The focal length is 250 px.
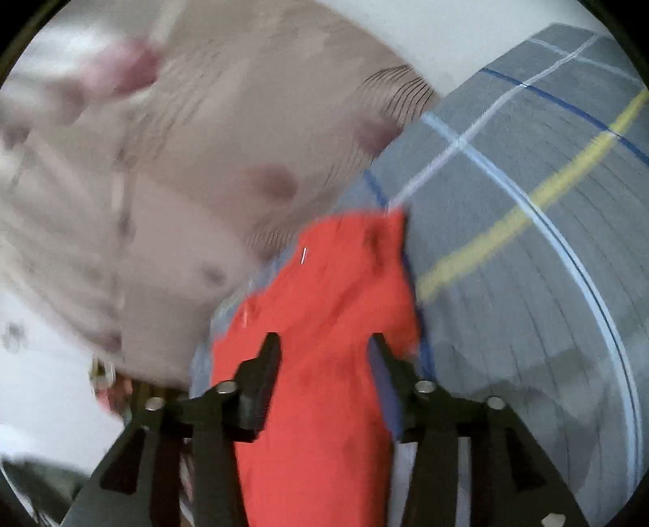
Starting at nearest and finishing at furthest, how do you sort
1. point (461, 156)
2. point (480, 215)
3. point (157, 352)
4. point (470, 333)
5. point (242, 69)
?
point (470, 333) → point (480, 215) → point (461, 156) → point (242, 69) → point (157, 352)

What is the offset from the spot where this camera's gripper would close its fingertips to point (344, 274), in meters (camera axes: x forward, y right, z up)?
(0.058, 0.015, 0.037)

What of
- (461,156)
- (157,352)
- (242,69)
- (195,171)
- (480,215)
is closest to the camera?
(480,215)

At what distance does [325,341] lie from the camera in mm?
184

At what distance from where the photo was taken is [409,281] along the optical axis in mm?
159

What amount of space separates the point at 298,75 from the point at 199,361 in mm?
682

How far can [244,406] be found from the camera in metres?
0.07

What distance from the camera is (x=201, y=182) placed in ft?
0.98

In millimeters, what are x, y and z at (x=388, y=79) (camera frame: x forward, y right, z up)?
(204, 72, 217)

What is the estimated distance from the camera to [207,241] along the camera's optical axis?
1.352 ft

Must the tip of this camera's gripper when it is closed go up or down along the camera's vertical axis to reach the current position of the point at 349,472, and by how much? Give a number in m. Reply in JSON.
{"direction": "down", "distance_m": 0.080}

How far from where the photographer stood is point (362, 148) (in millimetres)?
278

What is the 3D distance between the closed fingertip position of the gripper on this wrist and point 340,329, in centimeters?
4.6

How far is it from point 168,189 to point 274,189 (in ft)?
0.55

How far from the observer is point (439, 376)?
0.362 feet

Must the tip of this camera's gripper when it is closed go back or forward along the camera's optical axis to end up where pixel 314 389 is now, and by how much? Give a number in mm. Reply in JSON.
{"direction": "forward", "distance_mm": 44}

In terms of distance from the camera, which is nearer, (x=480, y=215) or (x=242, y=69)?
(x=480, y=215)

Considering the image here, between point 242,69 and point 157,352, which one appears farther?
point 157,352

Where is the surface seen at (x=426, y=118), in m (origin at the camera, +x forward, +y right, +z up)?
(0.210, 0.111, 0.169)

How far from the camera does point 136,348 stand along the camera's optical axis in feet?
2.28

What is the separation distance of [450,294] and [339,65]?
25.0cm

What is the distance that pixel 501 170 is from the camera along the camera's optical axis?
123 mm

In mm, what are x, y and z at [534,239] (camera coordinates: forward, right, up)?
(93, 109, 19)

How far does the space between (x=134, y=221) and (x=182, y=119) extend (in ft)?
0.83

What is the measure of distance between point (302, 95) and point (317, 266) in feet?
0.63

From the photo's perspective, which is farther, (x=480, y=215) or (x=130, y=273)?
(x=130, y=273)

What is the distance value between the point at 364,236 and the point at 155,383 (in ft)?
4.05
